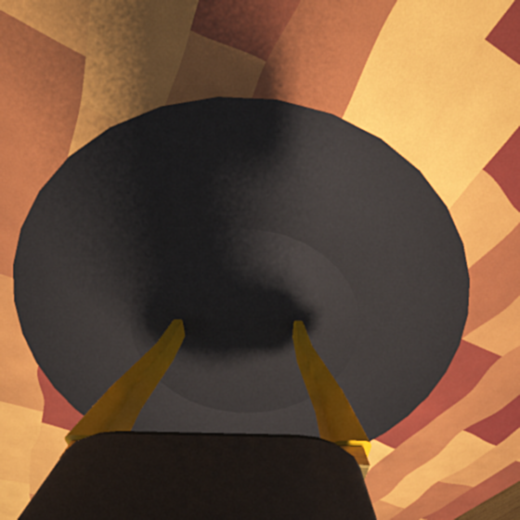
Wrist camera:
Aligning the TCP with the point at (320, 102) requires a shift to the right.
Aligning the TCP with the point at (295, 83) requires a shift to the right.
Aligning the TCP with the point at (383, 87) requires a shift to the right.
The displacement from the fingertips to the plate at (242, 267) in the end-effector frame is 0.2 inches to the right, 1.7 inches up and 0.1 inches forward.
